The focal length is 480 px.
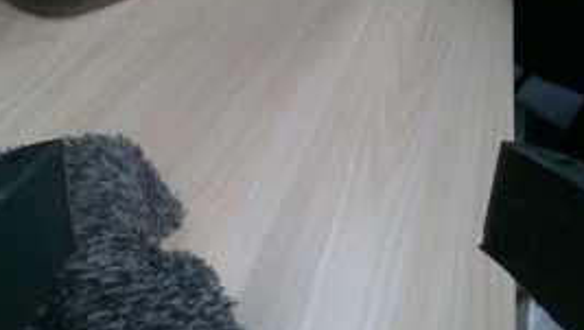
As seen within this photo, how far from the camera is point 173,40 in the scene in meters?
0.24

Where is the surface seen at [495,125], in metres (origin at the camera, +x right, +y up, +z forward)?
(0.118, 0.024, 0.292)

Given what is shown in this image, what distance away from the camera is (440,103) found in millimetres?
286

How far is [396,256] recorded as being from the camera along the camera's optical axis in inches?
8.16

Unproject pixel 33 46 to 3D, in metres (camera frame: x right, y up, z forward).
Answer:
(-0.118, 0.054, 0.201)

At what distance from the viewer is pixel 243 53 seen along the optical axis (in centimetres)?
25.1

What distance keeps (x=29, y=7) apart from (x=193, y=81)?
0.09m

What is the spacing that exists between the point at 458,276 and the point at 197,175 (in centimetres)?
11.8

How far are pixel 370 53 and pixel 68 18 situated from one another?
17.4 cm

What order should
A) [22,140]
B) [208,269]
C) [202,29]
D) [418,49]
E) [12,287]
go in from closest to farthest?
1. [12,287]
2. [208,269]
3. [22,140]
4. [202,29]
5. [418,49]

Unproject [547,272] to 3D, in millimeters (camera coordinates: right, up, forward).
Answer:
(42, -18, 85)

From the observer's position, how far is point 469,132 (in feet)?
0.91

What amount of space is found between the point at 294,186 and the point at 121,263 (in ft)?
0.35

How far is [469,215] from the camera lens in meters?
0.24

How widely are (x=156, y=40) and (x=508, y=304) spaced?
20.1cm

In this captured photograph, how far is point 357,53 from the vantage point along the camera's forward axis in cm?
28.7

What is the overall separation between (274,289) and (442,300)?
0.07m

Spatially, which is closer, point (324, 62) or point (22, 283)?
point (22, 283)

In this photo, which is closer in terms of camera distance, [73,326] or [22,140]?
[73,326]

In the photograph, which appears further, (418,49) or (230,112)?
(418,49)

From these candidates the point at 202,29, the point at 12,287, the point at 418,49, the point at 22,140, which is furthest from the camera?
the point at 418,49

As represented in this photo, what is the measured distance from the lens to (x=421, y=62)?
306 mm

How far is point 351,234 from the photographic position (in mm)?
205
